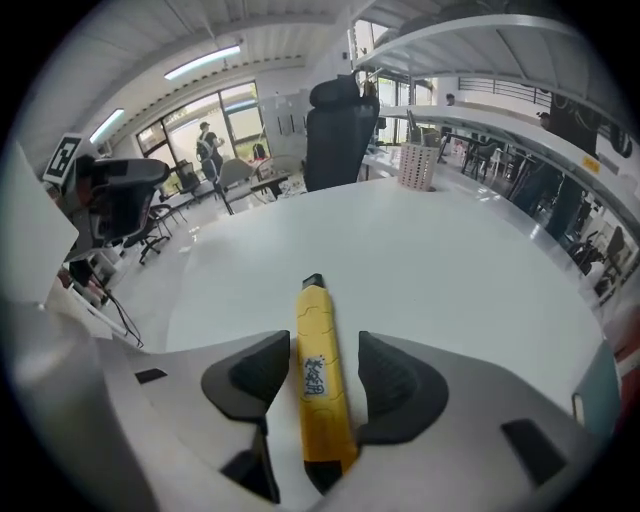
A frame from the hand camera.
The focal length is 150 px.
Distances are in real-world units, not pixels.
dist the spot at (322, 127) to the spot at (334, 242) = 89.5 cm.
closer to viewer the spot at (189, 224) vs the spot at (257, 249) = The spot at (257, 249).
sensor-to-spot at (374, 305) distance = 13.5 cm.
